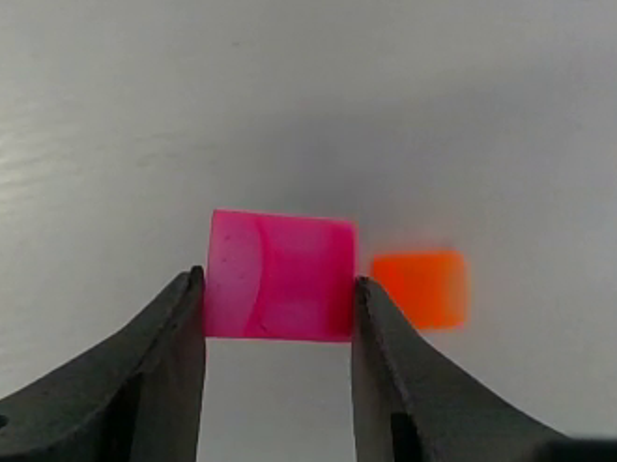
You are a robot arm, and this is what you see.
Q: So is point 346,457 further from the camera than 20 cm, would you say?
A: yes
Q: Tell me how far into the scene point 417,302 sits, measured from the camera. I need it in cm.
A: Somewhere near 25.3 cm.
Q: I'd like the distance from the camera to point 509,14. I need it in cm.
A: Roughly 26.5 cm.
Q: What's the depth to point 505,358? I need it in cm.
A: Its depth is about 27.4 cm.
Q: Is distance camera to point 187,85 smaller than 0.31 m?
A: yes
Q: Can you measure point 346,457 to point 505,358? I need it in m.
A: Somewhere around 0.070 m.
